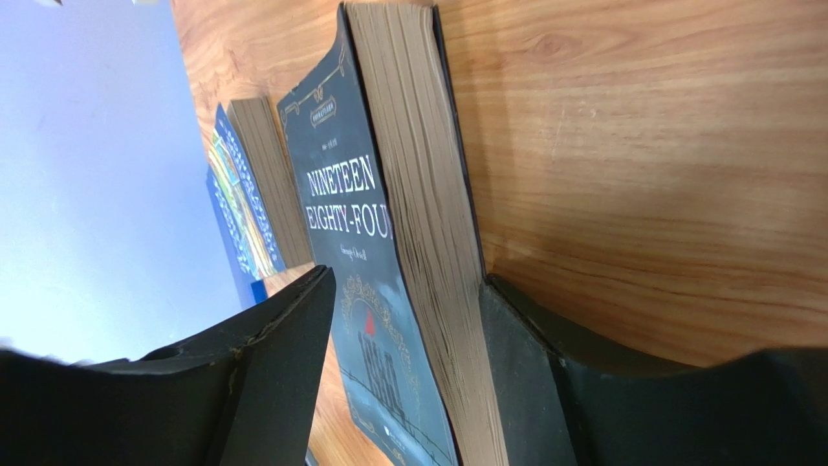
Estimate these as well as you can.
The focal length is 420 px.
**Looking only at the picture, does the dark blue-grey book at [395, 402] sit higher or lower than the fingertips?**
lower

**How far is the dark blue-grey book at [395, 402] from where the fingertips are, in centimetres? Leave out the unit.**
7.3

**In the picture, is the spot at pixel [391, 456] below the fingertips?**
yes

